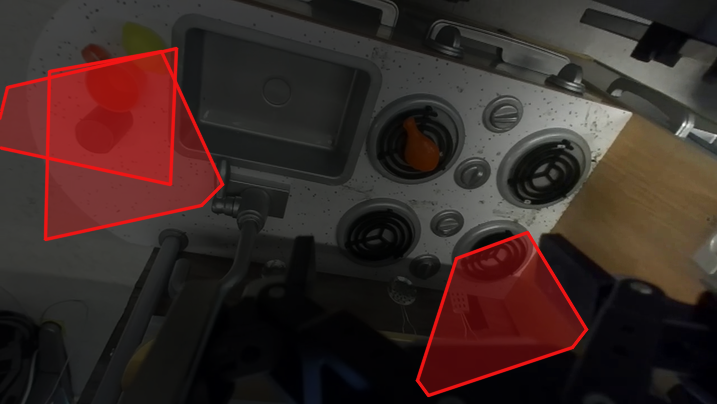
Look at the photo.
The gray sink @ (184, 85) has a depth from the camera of 50.5 cm.
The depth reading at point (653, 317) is 10.0 cm.
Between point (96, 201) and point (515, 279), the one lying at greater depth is point (515, 279).
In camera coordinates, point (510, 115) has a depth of 53.7 cm.
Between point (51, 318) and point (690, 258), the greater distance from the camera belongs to point (51, 318).
